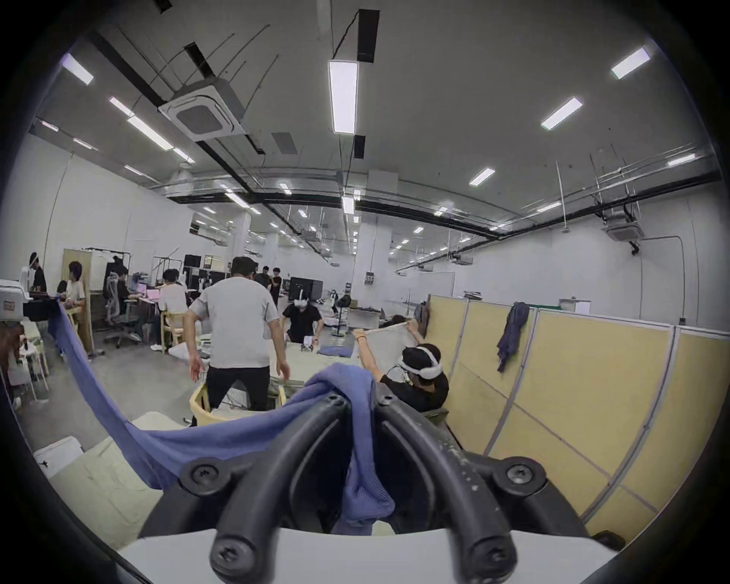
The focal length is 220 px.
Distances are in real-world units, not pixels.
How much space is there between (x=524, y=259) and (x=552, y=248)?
125.0cm

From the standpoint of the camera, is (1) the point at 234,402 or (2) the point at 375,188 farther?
(2) the point at 375,188

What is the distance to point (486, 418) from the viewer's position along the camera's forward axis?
4.448ft

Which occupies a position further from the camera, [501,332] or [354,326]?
[354,326]

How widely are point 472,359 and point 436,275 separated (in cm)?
177.5

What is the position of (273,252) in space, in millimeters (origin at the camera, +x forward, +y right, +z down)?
(7444, -3417, -1499)

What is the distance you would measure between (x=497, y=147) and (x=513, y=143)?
1.501ft

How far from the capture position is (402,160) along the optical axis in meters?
5.631

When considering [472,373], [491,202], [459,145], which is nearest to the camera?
[472,373]

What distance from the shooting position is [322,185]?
5943 millimetres

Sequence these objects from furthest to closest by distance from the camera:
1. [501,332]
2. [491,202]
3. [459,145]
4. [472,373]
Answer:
1. [491,202]
2. [459,145]
3. [472,373]
4. [501,332]

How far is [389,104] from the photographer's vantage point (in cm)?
344.1

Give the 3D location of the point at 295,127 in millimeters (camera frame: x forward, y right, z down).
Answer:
(4360, -1829, -4292)

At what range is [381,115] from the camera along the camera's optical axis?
12.571ft

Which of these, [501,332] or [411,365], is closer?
[411,365]

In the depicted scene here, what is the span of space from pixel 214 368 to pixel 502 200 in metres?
8.863

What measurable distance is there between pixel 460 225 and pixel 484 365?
217.57 inches

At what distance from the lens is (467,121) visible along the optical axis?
11.139 ft

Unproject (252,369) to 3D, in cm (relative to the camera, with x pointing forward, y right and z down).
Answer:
(113.7, -68.0, 46.2)

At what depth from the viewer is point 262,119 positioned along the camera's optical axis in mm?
3918

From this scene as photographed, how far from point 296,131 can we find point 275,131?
1.986ft

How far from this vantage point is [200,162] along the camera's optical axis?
16.838 feet

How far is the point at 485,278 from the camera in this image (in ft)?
26.936
